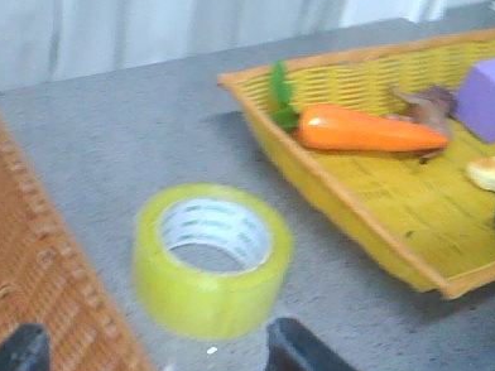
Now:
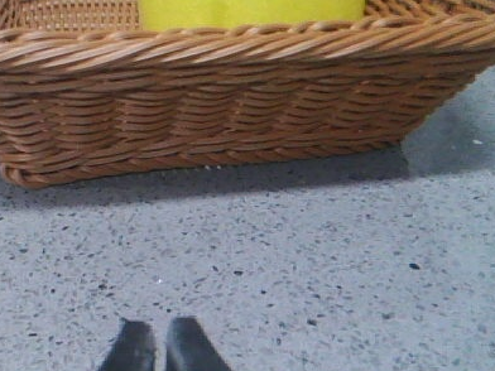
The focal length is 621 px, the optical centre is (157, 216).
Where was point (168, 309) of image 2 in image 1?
out of view
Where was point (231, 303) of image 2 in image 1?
out of view
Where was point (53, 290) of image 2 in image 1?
out of view
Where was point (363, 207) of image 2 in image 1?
out of view
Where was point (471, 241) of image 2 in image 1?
out of view
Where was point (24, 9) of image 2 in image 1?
out of view
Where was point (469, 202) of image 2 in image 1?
out of view
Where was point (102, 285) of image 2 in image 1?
out of view
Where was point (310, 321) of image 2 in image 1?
out of view
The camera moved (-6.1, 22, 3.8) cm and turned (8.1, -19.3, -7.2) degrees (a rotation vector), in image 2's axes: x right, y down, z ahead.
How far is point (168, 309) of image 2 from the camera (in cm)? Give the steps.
Same point in image 1: out of view, so can't triangulate
Depth by eye ≈ 19.1 cm
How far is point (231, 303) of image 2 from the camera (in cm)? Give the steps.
Same point in image 1: out of view, so can't triangulate
Depth by eye ≈ 19.4 cm
